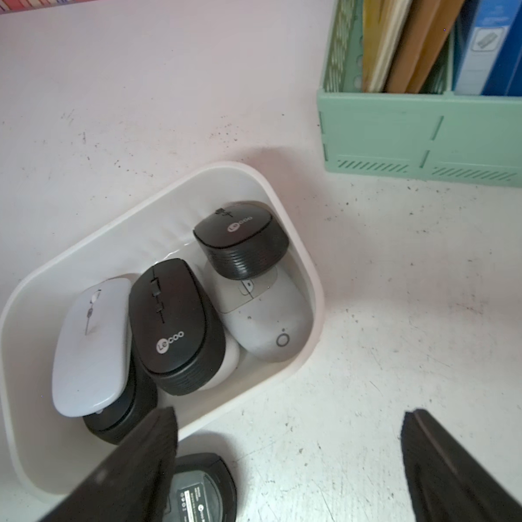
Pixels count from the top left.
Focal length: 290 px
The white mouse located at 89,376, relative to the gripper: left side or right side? For the white mouse located at 89,376, it's left.
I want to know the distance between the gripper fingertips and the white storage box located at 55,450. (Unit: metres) Distance is 0.241 m.
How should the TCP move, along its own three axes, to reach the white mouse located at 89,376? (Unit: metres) The TCP reaches the white mouse located at 89,376 after a tool-frame translation of 0.159 m to the left, 0.087 m down and 0.100 m forward.
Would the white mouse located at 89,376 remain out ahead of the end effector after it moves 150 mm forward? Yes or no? No.
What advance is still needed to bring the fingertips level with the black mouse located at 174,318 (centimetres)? About 10.9 cm.
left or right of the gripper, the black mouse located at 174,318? I'd say left.
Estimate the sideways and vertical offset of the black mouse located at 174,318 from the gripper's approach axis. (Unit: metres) Move the gripper 0.089 m to the left and 0.041 m down.
